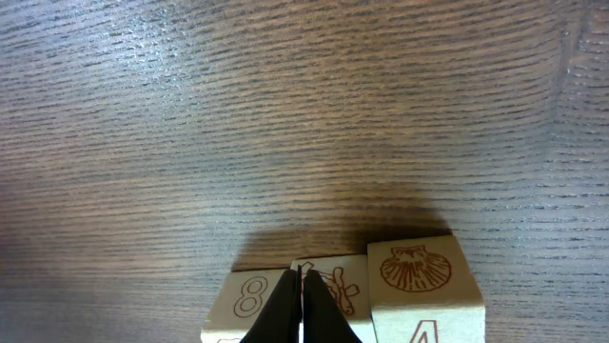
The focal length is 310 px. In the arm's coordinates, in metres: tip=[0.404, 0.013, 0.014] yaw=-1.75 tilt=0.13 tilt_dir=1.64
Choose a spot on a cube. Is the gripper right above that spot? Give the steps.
Cube: at (425, 296)
Spot straight below the gripper: (309, 235)
Gap right in the image ≈ 0.036 m
Gap up in the image ≈ 0.003 m
Image right, in the arm's axes = (cos(yaw), sin(yaw)) = (cos(-1.75), sin(-1.75)) = (-0.178, -0.984)
Image up, in the arm's axes = (-sin(yaw), cos(yaw)) = (0.984, -0.178)
Move = gap right × image right + gap up × image up = 0.036 × (-0.178, -0.984) + 0.003 × (0.984, -0.178) = (-0.003, -0.036) m
New position = tip + move = (0.404, 0.013) + (-0.003, -0.036) = (0.401, -0.023) m
Length of the move = √((-0.003)² + (-0.036)²) = 0.036 m
Lined up (within 0.02 m)? 0.036 ≥ 0.02, so no
